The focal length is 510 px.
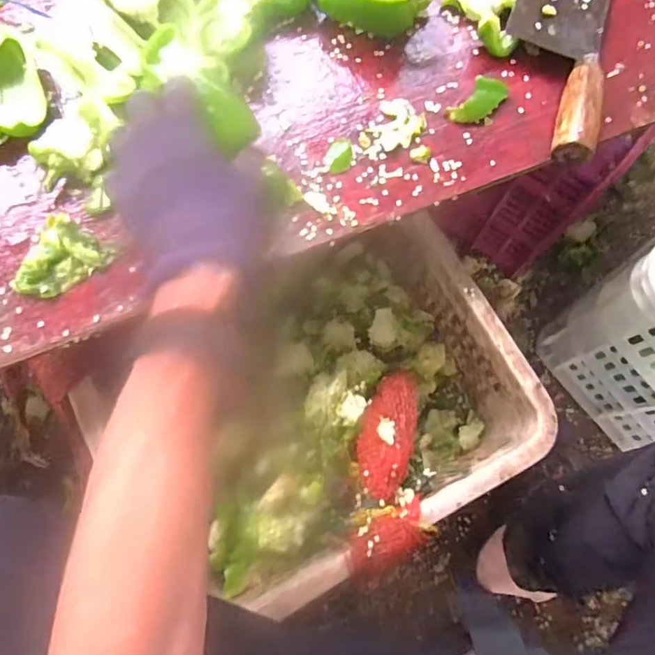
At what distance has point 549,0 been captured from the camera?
1.384ft

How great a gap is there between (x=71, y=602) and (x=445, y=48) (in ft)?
1.538

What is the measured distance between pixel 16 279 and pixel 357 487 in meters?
0.301

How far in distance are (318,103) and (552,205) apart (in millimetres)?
296

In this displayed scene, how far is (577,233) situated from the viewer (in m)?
0.733

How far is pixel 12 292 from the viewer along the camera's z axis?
38.4 centimetres

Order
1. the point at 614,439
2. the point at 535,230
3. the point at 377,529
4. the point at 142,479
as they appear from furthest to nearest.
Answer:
1. the point at 614,439
2. the point at 535,230
3. the point at 377,529
4. the point at 142,479

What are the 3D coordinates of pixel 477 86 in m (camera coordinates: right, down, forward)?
(0.125, -0.201, 0.414)

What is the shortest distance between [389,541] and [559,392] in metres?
0.401

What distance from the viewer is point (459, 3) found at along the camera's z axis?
43.9 cm

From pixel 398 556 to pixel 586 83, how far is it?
39.5cm

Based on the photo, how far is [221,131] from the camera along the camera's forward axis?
1.219 feet

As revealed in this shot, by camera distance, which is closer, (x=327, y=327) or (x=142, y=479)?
(x=142, y=479)

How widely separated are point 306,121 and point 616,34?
11.09 inches

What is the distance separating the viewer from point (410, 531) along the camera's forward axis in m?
0.402

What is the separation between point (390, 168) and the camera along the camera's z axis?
0.407m

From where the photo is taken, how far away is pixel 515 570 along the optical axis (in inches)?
21.25

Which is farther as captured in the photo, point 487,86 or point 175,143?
point 487,86

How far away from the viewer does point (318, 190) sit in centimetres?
40.3

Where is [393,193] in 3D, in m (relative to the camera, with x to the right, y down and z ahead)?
(0.053, -0.108, 0.404)

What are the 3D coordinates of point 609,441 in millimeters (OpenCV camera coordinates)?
(374, 150, 684)

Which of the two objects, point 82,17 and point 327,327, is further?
point 327,327

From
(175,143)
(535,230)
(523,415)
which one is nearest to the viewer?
(175,143)
